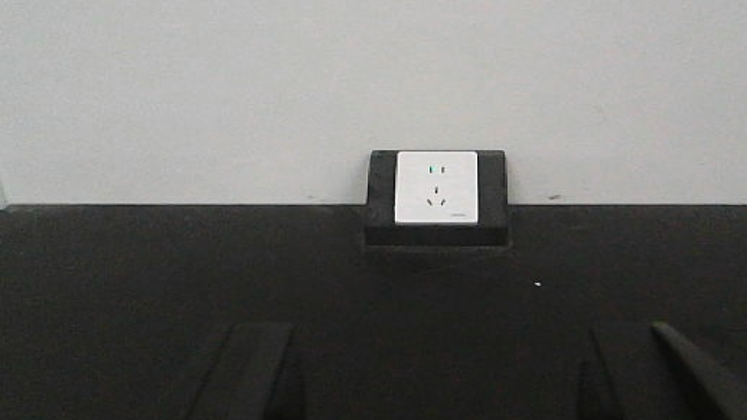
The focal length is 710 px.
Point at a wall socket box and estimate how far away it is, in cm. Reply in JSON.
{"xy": [430, 197], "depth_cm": 73.5}
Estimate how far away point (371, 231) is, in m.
0.73
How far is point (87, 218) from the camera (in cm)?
79.0
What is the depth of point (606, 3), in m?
0.70
